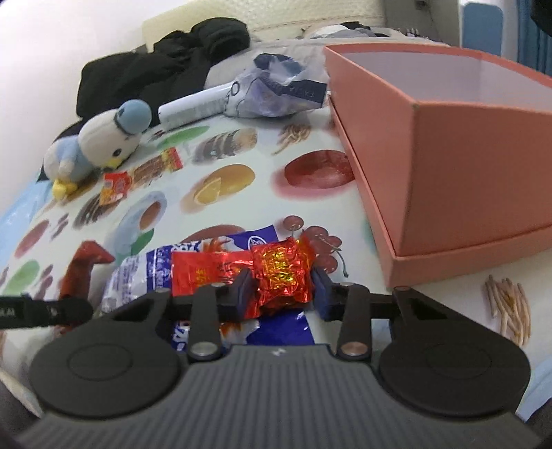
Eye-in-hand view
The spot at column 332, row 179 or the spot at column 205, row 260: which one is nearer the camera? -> The spot at column 205, row 260 is closer to the camera.
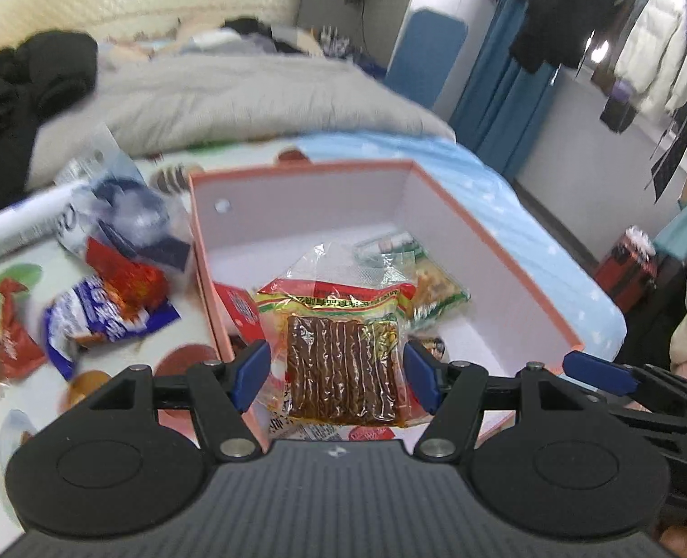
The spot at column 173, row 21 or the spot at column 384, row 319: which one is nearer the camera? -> The spot at column 384, row 319 is closer to the camera.
